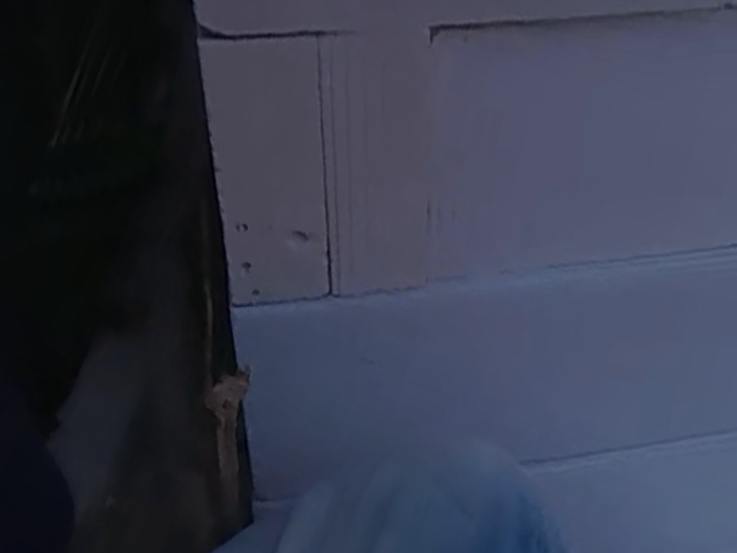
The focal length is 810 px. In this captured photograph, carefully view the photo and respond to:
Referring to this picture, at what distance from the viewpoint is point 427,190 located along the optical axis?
56.1 centimetres

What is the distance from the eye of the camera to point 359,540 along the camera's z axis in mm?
433

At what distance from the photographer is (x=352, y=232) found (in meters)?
0.569

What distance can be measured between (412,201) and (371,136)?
0.061 m

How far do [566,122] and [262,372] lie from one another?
0.428m

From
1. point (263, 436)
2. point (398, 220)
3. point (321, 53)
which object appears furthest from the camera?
point (263, 436)

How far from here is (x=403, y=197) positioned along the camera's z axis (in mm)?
557

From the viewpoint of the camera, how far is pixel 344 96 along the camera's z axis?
1.654 feet

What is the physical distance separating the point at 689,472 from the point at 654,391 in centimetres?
12.6

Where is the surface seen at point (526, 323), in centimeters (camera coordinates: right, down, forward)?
(13.1, 3.9, 67.0)

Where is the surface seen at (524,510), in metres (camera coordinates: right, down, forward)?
(0.092, 0.137, 0.472)

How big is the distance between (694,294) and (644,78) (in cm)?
20.0

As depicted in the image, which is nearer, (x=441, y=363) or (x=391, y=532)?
(x=391, y=532)

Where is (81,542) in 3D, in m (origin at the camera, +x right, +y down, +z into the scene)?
(-0.247, 0.229, 0.701)

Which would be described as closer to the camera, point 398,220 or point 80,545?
point 398,220

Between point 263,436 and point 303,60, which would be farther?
point 263,436

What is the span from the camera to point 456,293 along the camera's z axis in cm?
63.0

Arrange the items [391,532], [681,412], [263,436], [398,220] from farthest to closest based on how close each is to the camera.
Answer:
[681,412] > [263,436] > [398,220] > [391,532]

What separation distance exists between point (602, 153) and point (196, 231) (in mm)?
480

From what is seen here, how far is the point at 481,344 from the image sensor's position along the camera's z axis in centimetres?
66.8

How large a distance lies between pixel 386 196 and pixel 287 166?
71 millimetres

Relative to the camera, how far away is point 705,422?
758 millimetres

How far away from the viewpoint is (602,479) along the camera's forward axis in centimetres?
78.4
